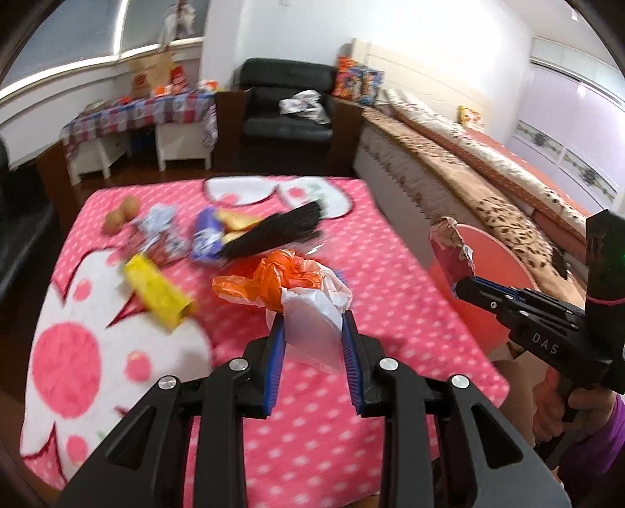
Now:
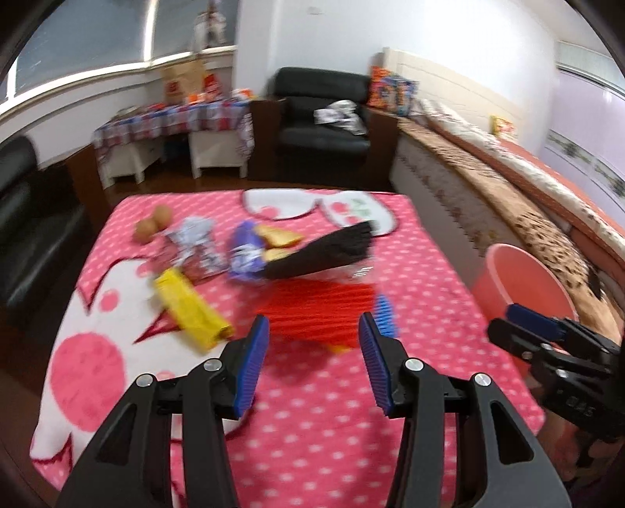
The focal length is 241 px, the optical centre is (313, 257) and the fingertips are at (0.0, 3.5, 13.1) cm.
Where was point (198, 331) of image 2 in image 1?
[164, 312]
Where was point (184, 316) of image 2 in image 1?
[151, 298]
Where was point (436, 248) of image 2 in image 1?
[389, 228]
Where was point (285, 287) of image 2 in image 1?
[242, 266]
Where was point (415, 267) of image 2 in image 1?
[370, 246]
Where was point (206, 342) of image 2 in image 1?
[172, 321]
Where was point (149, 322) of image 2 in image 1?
[119, 307]
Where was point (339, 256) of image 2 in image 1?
[290, 231]
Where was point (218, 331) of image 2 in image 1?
[181, 310]
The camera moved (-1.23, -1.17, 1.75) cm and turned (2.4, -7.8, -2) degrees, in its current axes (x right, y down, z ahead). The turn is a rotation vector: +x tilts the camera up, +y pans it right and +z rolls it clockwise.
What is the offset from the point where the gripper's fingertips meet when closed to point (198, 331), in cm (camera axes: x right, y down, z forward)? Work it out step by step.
Same point in image 1: (164, 312)
Lens distortion: too large to triangulate
Depth ≈ 18.1 cm
Right of the camera ≈ -9.8 cm
Down from the camera ≈ 6.3 cm
From the fingertips = (right, down, depth) − fingertips = (-9.8, 6.3, 18.1) − (0.0, 3.5, 13.1) = (-9.8, 2.8, 5.0) cm
Between the fingers? no
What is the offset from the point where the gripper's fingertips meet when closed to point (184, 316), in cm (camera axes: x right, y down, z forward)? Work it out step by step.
Same point in image 1: (151, 298)
Lens distortion: too large to triangulate
Depth ≈ 18.8 cm
Right of the camera ≈ -11.5 cm
Down from the camera ≈ 5.3 cm
From the fingertips = (right, down, depth) − fingertips = (-11.5, 5.3, 18.8) − (0.0, 3.5, 13.1) = (-11.5, 1.8, 5.7) cm
Between the fingers? no
